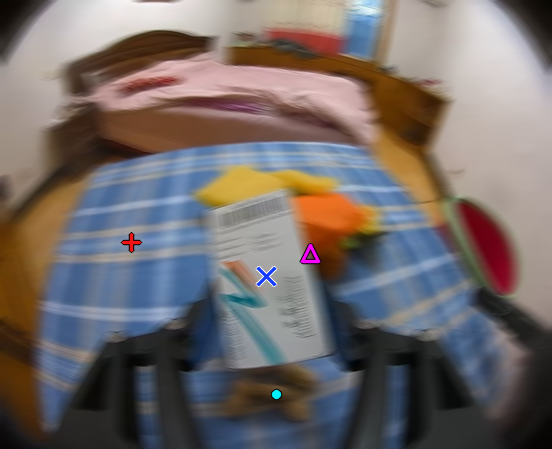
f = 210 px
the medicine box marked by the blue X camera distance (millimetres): 96
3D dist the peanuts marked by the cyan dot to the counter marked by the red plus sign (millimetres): 208
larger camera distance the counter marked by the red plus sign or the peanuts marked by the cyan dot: counter
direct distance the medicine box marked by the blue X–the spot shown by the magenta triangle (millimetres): 87
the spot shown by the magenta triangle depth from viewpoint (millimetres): 176
